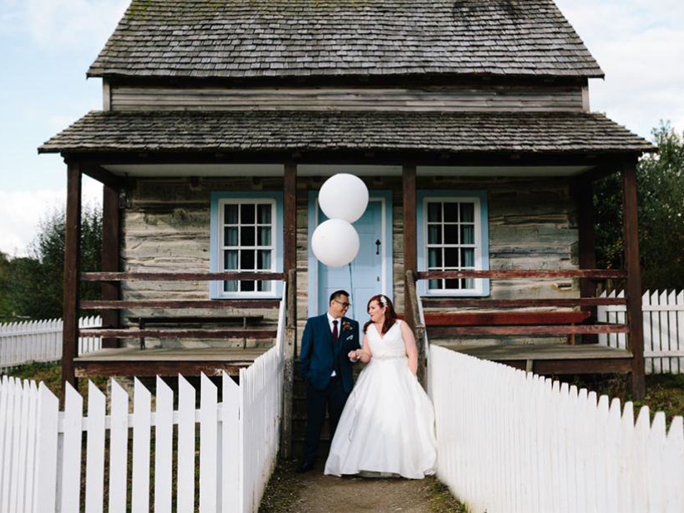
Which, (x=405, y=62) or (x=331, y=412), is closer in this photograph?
(x=331, y=412)

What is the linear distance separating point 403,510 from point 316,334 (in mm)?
2351

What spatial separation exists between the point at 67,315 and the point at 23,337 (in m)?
7.49

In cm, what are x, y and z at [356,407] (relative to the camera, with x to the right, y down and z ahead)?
(15, 157, 714)

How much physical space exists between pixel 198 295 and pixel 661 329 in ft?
28.3

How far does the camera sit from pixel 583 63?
11.8 metres

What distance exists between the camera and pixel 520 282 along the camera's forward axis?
11892mm

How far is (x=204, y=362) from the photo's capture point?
31.0 ft

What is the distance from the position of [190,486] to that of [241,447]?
426 mm

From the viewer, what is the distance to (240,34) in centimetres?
1276

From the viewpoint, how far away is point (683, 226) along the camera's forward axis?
26596mm

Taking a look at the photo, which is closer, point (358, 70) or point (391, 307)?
point (391, 307)

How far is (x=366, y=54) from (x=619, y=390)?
7109mm

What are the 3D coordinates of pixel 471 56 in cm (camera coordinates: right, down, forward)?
(232, -356, 1216)

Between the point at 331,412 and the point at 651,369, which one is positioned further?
the point at 651,369

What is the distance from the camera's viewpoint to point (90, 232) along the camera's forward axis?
83.9ft

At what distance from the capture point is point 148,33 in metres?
12.7

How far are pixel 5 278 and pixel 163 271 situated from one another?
2092cm

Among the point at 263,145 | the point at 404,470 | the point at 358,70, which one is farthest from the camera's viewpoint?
the point at 358,70

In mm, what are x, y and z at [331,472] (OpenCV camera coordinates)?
(-105, 2235, 7121)

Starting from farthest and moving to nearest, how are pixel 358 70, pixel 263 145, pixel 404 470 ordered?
pixel 358 70 → pixel 263 145 → pixel 404 470

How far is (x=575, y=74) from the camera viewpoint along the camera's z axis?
11.6 meters

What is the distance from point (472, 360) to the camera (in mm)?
5693
